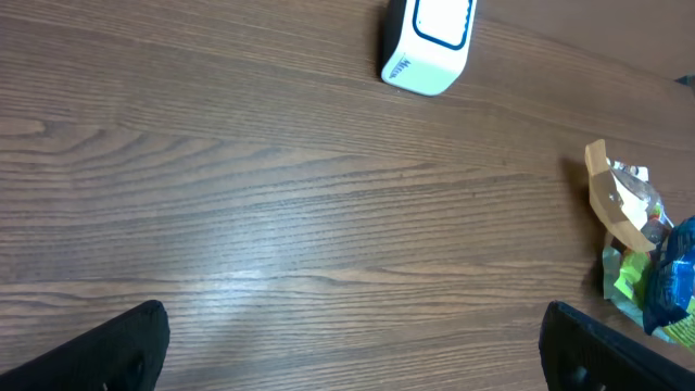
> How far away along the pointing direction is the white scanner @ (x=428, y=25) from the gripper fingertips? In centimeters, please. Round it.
35
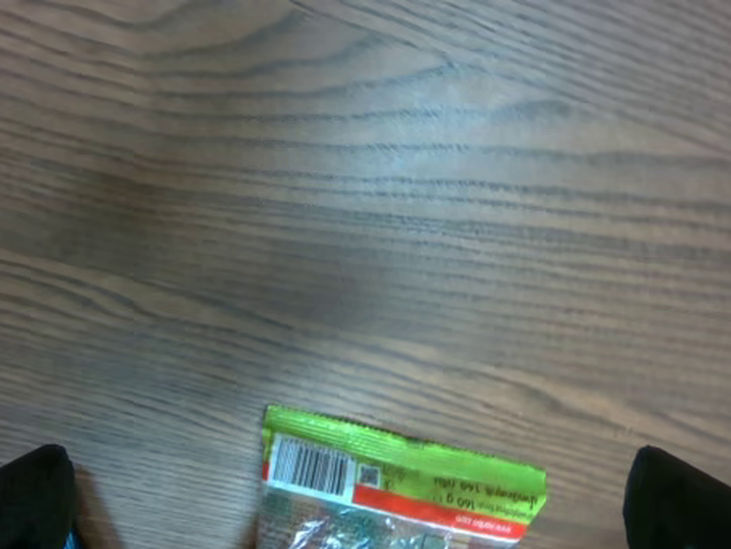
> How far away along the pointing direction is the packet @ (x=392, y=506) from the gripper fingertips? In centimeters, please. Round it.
9
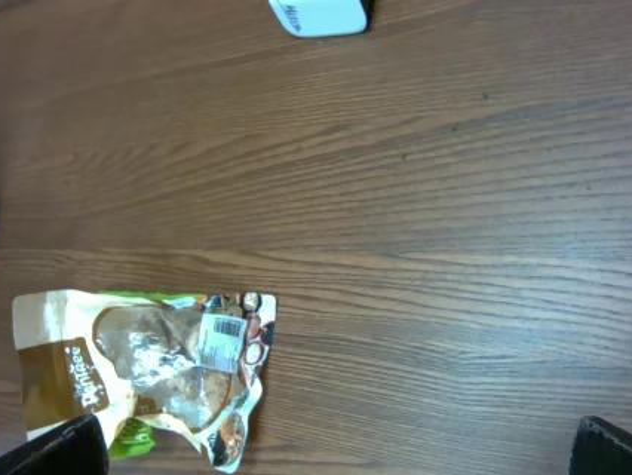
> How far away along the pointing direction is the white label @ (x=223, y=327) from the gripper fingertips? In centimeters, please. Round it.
30
